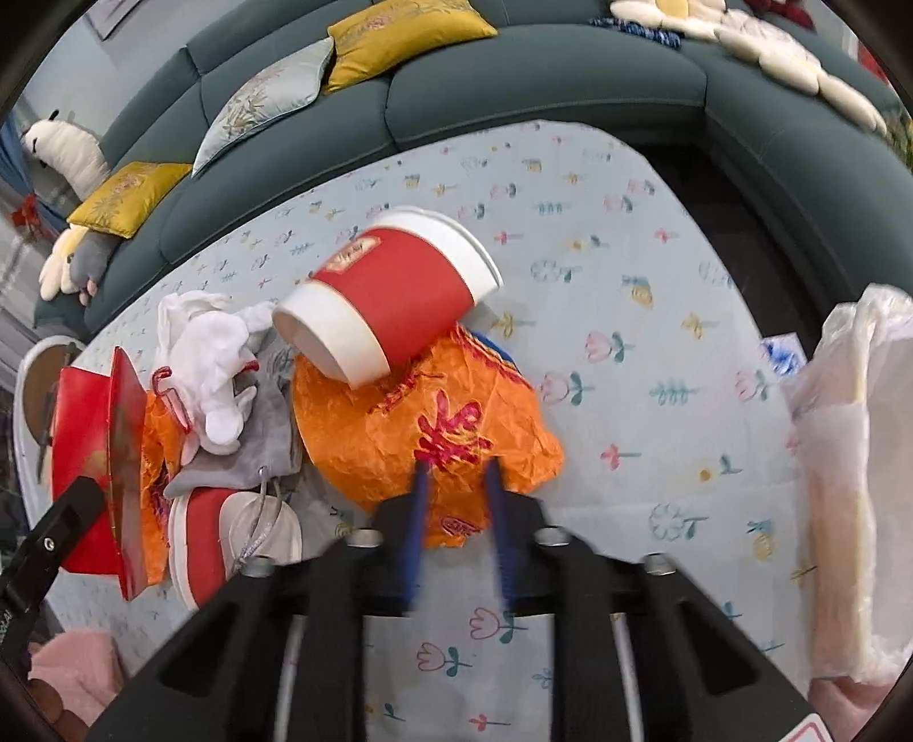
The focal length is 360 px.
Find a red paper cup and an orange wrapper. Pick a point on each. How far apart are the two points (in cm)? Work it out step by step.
Red paper cup: pixel (398, 287), depth ≈ 14.1 cm
Orange wrapper: pixel (461, 405), depth ≈ 12.8 cm
Difference across the image ≈ 5.4 cm
Depth difference = 14.1 − 12.8 = 1.3 cm
Distance = √(difference across the image² + depth difference²) = √(5.4² + 1.3²) = 5.6 cm
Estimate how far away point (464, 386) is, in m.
0.133
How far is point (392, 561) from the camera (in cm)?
7.4
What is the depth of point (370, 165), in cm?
28.7
